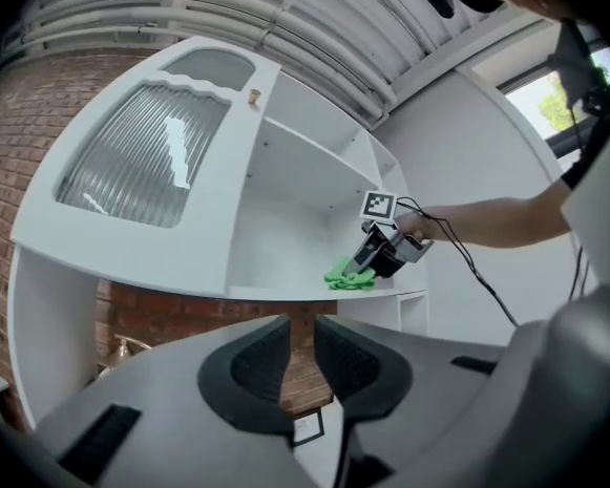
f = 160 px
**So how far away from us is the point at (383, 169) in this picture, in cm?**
75.5 cm

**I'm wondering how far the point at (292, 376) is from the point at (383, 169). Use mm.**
1028 mm

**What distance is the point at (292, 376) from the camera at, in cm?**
47.1 cm

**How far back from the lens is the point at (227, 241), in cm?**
16.2 cm

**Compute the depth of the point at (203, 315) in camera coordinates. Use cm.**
37.7 cm

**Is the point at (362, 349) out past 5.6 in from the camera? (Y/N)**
N

